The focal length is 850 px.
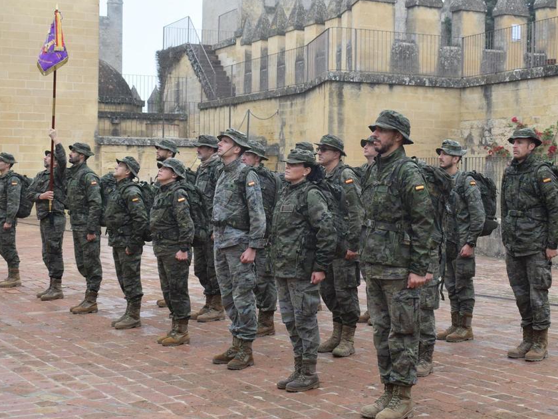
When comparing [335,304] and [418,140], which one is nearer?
[335,304]

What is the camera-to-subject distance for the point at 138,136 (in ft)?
96.8

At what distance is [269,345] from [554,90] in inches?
493

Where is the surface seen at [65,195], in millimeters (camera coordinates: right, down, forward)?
(-2831, -185, 11423)

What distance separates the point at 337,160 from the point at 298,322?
185 centimetres

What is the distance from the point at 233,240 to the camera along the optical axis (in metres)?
7.57

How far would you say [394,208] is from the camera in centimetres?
600

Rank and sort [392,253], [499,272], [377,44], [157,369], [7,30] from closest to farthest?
[392,253] < [157,369] < [499,272] < [377,44] < [7,30]

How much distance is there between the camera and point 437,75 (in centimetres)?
2154

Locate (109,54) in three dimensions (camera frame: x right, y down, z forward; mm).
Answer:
(-11369, -10355, 57656)

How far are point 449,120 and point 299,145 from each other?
45.8 ft

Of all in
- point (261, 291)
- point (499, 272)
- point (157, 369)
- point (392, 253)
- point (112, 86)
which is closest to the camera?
point (392, 253)

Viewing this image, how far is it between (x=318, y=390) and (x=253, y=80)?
21.8 metres

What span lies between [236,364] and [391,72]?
15.0 metres

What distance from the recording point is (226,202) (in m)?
7.66

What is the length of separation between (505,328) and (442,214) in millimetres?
3201

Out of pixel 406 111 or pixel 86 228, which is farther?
pixel 406 111

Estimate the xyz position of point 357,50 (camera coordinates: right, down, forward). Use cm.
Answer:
(193, -390, 2085)

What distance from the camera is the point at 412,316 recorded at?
5.90 m

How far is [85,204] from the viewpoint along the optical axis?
1060cm

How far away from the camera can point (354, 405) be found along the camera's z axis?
625cm

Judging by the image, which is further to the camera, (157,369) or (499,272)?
(499,272)

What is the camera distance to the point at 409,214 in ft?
19.6
